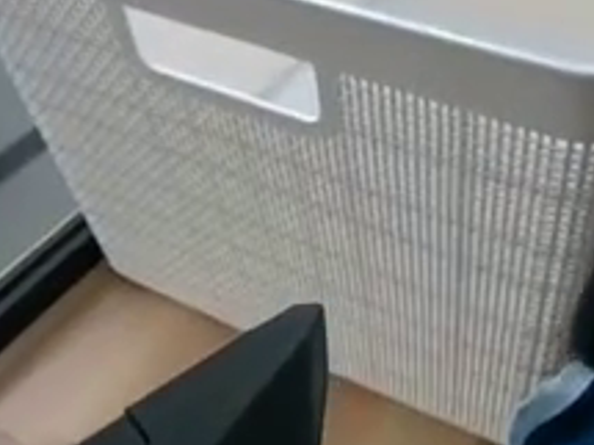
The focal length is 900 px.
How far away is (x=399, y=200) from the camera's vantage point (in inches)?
12.11

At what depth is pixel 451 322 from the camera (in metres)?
0.34

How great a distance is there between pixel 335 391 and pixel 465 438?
6.6cm

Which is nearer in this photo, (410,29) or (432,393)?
(410,29)

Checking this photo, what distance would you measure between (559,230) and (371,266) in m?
0.09

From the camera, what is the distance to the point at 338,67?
0.28 m

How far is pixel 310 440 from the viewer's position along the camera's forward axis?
9.8cm

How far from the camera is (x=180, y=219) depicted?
410 millimetres

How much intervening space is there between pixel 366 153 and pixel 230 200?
89 millimetres

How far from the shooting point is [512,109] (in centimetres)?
24.8

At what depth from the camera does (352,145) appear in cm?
30.0

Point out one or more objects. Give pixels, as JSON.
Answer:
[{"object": "white bin", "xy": [371, 4]}]

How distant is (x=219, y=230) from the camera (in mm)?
396

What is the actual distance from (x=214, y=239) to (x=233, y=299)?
0.142 feet

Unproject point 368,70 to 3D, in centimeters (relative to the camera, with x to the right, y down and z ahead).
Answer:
(2.3, -4.6, 27.0)

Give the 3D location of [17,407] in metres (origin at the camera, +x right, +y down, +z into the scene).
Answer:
(-0.127, 0.086, 0.445)
